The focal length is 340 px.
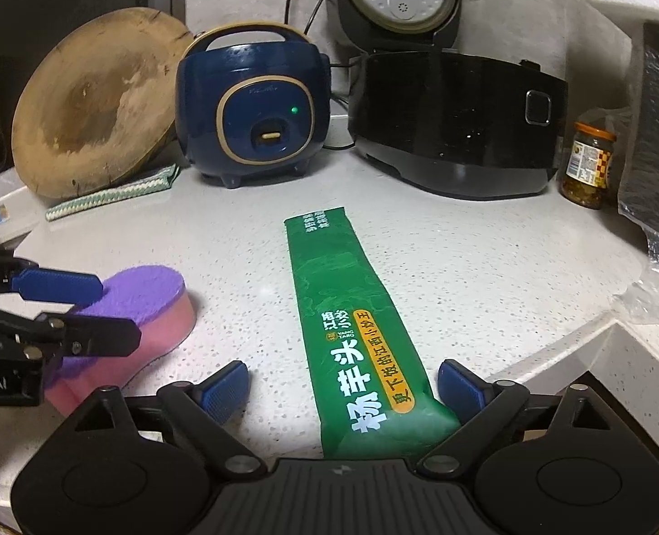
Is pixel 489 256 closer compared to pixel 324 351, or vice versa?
pixel 324 351

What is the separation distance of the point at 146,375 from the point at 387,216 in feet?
0.810

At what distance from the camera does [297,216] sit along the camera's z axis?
1.071ft

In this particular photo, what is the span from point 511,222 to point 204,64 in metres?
0.378

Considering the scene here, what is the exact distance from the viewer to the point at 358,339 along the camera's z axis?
15.8 cm

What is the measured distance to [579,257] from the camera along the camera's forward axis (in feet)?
0.811

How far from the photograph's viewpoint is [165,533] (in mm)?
34

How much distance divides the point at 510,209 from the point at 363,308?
0.859ft

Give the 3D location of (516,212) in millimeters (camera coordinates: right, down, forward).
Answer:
(207, -65, 332)

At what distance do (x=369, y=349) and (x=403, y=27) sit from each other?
0.569 m

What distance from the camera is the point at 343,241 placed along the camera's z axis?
0.801 feet

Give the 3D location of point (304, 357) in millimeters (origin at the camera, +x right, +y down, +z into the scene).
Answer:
(-13, 46, 170)

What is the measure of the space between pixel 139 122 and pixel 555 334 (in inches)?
22.57

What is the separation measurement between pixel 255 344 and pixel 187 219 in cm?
21.6

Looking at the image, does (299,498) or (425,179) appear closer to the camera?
(299,498)

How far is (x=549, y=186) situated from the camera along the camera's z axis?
1.390ft

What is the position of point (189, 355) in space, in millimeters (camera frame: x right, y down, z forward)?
(-79, 48, 172)

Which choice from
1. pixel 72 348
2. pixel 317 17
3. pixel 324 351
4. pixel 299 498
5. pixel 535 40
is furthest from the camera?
pixel 317 17

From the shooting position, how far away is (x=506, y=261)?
0.243 meters

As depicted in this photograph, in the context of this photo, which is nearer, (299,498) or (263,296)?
(299,498)

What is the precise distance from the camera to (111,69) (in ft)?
1.291

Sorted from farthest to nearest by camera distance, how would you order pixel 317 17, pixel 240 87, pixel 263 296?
pixel 317 17
pixel 240 87
pixel 263 296

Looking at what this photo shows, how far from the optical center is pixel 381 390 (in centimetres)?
12.9
